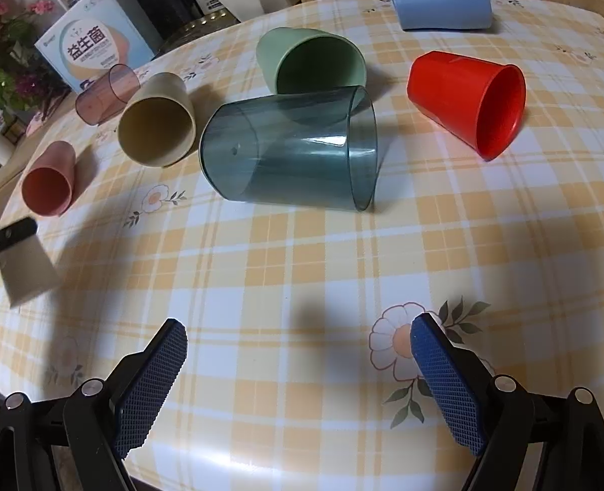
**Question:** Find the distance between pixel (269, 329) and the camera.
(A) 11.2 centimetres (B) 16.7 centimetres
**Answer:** (B) 16.7 centimetres

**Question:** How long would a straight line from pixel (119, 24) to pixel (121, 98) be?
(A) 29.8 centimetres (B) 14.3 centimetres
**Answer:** (A) 29.8 centimetres

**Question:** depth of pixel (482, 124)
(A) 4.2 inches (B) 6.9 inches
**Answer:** (B) 6.9 inches

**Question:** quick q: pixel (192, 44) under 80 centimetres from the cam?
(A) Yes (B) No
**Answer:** (A) Yes

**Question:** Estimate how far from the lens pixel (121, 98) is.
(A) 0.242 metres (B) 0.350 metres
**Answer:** (B) 0.350 metres

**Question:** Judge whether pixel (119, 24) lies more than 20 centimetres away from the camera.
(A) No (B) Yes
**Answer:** (B) Yes

